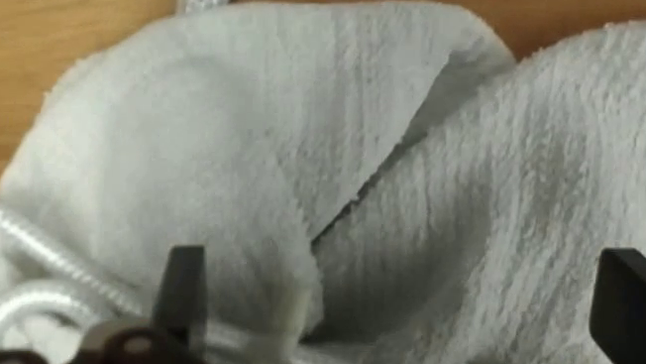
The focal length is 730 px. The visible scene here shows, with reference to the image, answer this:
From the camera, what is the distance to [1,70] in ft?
0.672

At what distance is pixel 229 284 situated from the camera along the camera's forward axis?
177 millimetres

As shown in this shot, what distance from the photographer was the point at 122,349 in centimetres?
11.1

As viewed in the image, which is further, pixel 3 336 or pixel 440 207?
pixel 440 207

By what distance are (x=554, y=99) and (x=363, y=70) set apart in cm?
5.1

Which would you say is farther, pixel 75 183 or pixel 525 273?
pixel 525 273

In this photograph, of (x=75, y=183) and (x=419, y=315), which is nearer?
(x=75, y=183)

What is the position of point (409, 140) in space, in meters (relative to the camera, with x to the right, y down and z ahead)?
(0.023, -0.011, 0.201)

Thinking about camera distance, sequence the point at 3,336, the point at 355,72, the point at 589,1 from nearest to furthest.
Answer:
the point at 3,336, the point at 355,72, the point at 589,1

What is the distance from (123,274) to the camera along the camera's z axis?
0.566 feet

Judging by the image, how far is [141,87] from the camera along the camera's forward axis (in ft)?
0.582

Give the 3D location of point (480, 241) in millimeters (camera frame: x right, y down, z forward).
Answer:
(41, 16, 196)

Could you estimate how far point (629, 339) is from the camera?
0.496ft

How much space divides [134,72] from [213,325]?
6.5 centimetres

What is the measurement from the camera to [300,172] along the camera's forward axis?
190 mm

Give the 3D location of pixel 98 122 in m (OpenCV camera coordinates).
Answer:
(-0.056, -0.015, 0.177)

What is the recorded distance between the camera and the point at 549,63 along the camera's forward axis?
19.7 cm

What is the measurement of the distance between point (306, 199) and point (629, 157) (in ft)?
0.284

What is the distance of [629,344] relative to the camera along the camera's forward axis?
0.151m

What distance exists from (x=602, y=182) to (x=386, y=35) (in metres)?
0.069

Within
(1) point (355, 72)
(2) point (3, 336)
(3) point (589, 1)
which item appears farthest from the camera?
(3) point (589, 1)

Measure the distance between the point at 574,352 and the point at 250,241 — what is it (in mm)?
92

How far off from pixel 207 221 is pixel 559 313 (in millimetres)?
96
